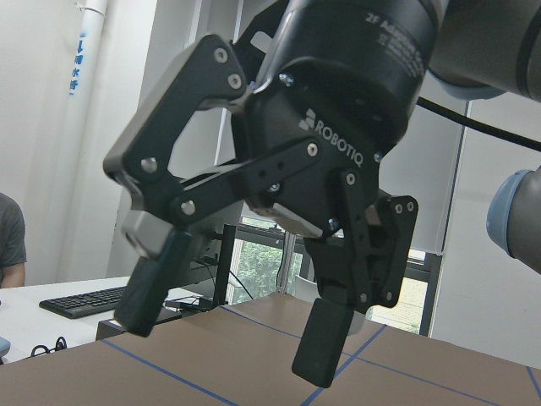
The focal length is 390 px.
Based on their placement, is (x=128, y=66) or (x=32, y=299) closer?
(x=32, y=299)

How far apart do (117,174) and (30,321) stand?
3.623 feet

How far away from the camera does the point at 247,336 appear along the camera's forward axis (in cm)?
92.7

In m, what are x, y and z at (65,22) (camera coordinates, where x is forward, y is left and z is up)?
(2.348, 1.232, 1.096)

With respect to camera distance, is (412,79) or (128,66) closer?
(412,79)

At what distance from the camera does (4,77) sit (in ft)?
7.13

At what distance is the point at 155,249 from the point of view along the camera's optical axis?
13.9cm

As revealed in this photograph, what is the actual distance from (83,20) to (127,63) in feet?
1.40

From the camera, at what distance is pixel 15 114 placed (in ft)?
7.33

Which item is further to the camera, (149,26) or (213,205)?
(149,26)

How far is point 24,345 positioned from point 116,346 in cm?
30.3

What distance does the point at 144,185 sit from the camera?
0.13 meters

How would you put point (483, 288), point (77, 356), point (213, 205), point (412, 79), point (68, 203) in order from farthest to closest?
1. point (68, 203)
2. point (483, 288)
3. point (77, 356)
4. point (412, 79)
5. point (213, 205)

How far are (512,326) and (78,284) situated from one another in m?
2.15

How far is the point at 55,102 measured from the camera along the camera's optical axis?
2.36m

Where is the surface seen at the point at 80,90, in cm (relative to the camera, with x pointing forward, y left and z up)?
(231.6, 112.2, 67.2)

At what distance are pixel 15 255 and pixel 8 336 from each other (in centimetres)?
70.1

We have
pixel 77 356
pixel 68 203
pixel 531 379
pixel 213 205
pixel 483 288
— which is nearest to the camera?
pixel 213 205

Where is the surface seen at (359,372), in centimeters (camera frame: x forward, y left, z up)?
(83.2, -18.9, -35.6)

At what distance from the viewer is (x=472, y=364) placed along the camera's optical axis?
1009mm

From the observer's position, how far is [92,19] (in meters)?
2.31

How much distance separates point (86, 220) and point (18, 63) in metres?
0.96

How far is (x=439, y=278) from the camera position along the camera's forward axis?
7.509 ft
